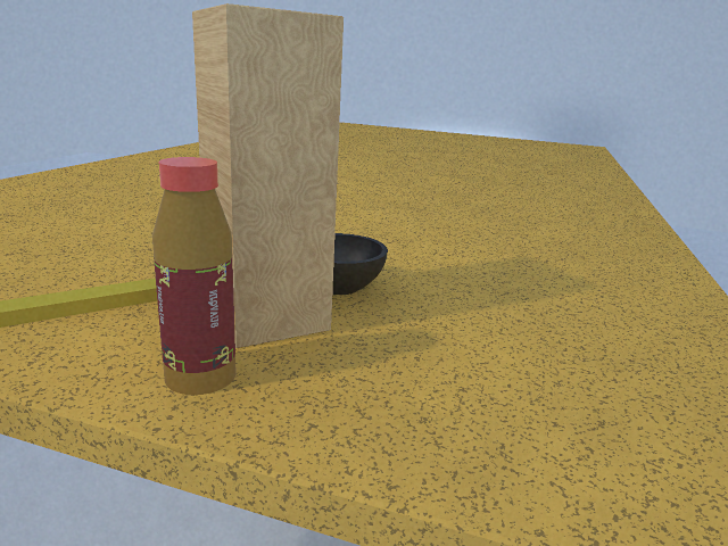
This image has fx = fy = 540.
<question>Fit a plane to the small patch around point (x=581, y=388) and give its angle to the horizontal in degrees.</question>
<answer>0</answer>
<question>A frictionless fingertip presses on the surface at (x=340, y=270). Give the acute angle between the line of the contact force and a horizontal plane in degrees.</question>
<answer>9</answer>
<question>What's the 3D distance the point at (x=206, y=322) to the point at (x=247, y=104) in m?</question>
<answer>0.130</answer>
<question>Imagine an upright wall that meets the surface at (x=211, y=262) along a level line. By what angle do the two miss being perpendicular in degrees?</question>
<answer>90</answer>
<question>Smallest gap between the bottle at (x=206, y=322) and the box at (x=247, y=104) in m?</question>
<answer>0.016</answer>
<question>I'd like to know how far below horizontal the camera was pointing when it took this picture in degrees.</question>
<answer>21</answer>
